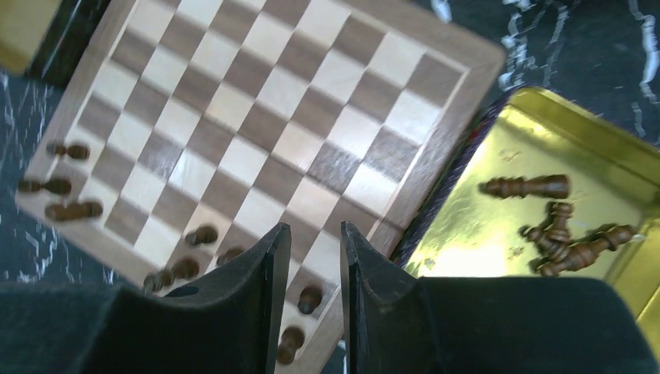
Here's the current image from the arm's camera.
Question: how far from the gold tray near (549, 138) are the gripper tips right now
Answer in inches.
Answer: 8.0 inches.

Question: What's the distance from the claw tips to the dark pawn near (58, 186)? Answer in inches.
Answer: 9.3 inches.

Question: Is the board near (262, 112) left or right of the gripper, and by how much? Answer in inches.
Answer: 1.6 inches to the left.

Question: fingertips to the board near (262, 112), forward component along the approach axis only? Answer in inches.
Answer: 4.9 inches.

